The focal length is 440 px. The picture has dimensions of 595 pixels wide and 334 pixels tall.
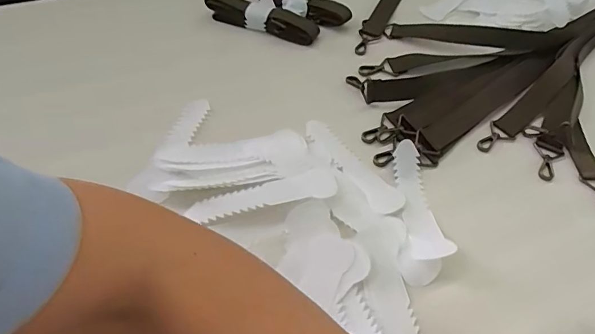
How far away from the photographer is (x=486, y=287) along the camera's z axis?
492 mm

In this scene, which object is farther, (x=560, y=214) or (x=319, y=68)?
(x=319, y=68)

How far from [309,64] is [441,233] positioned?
34.6 centimetres

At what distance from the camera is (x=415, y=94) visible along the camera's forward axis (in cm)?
66.2

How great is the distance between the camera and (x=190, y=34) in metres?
0.771

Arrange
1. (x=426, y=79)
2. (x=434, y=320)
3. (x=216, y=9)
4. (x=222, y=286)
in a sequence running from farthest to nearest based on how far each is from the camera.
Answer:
(x=216, y=9) > (x=426, y=79) > (x=434, y=320) > (x=222, y=286)

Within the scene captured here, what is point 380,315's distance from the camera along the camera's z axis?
0.467m

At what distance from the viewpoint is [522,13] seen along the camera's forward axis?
2.498 feet

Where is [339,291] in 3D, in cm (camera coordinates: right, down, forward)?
(4.6, 13.0, 48.0)

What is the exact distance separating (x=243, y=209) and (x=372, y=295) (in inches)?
6.79

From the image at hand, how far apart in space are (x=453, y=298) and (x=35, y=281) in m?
0.404

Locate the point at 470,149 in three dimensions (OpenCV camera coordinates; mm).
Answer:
(246, -25, 612)

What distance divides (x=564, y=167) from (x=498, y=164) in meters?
0.089

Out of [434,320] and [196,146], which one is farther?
[196,146]

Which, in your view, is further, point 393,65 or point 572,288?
point 393,65

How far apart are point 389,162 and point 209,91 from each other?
0.303m

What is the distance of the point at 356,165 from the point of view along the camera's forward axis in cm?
59.0

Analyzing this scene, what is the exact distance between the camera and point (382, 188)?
22.22 inches

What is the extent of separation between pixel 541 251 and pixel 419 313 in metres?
0.178

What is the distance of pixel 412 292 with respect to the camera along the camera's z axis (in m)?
0.485

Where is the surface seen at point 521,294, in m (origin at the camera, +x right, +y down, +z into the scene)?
(0.250, 0.141, 0.485)

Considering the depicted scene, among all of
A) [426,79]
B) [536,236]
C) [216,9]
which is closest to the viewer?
[536,236]

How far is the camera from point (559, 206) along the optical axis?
0.554 m
